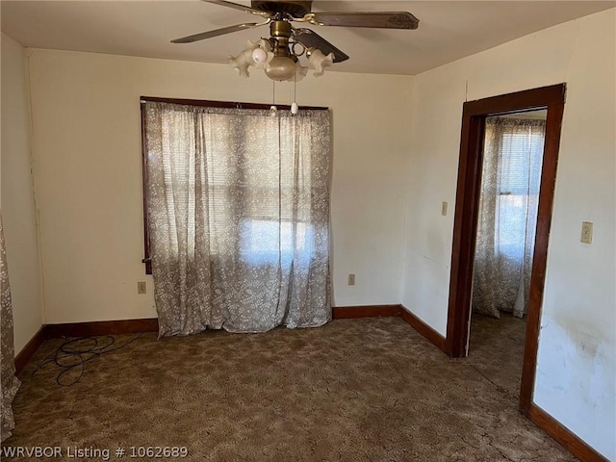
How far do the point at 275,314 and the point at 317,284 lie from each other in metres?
0.46

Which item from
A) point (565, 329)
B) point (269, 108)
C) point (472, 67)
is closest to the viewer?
point (565, 329)

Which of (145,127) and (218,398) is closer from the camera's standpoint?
(218,398)

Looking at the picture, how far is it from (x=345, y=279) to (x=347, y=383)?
50.9 inches

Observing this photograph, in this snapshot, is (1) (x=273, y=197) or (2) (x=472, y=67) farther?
(1) (x=273, y=197)

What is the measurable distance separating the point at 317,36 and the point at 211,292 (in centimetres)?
238

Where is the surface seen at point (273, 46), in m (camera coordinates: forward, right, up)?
(1.92, -0.15, 0.83)

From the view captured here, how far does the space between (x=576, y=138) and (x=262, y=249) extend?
2.45m

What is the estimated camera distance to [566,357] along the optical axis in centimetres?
232

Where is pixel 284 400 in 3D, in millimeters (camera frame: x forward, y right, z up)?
(2701, -149, -1076)

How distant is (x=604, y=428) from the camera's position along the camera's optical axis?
2.10 m

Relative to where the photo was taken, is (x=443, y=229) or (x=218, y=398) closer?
(x=218, y=398)

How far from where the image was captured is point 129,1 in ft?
6.95

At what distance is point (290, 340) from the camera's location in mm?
3611

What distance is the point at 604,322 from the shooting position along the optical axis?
209 cm

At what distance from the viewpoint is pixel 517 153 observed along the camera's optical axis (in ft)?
13.8

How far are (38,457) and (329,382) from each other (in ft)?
5.57

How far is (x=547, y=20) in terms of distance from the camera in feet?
7.49

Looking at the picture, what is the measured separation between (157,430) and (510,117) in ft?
12.9

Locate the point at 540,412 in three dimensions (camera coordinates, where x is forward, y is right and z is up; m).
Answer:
(2.49, 1.35, -1.06)

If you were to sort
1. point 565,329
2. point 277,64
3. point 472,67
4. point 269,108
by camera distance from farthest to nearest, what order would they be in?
1. point 269,108
2. point 472,67
3. point 565,329
4. point 277,64

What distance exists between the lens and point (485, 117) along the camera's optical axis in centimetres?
307

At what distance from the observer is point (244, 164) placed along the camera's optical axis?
3619 millimetres
